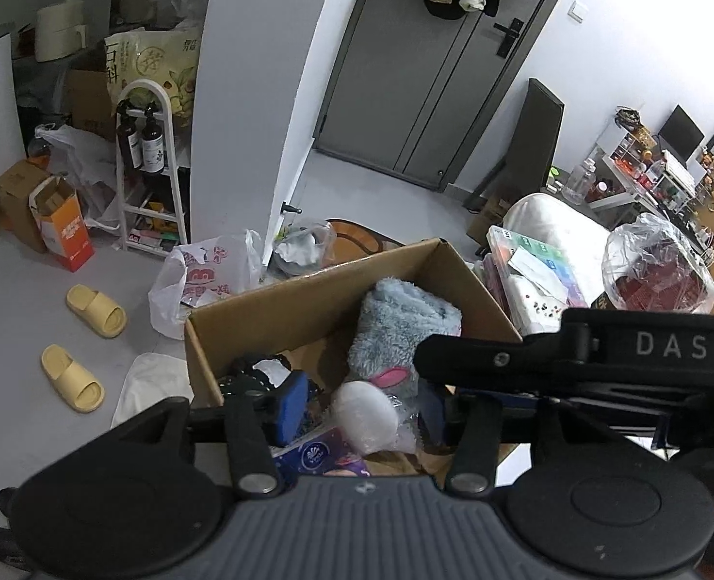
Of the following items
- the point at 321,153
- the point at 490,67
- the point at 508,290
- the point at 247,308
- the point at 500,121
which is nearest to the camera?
the point at 247,308

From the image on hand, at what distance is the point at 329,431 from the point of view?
206 mm

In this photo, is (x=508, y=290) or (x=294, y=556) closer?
(x=294, y=556)

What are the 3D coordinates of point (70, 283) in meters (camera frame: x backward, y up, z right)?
(-0.921, 0.023, -0.953)

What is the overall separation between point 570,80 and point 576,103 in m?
0.13

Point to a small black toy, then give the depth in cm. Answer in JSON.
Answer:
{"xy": [254, 371], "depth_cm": 22.3}

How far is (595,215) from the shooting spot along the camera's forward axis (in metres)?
1.44

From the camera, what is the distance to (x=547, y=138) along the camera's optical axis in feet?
3.99

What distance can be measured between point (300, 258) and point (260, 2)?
0.80 metres

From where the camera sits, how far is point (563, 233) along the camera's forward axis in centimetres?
112.6

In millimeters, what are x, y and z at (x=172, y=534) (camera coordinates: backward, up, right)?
(-42, -39, -30)

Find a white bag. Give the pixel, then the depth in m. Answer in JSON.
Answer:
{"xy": [365, 417], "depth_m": 0.199}

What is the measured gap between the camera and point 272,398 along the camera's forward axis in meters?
0.10

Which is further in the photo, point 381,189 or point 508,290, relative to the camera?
point 381,189

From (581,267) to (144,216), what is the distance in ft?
4.84

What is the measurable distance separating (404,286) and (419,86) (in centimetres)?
156.5

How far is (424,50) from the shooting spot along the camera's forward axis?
1339mm

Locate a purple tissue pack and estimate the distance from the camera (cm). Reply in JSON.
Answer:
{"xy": [315, 456], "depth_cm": 19.8}

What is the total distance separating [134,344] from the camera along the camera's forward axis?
0.90 metres

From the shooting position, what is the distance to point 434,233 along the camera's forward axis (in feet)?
5.45
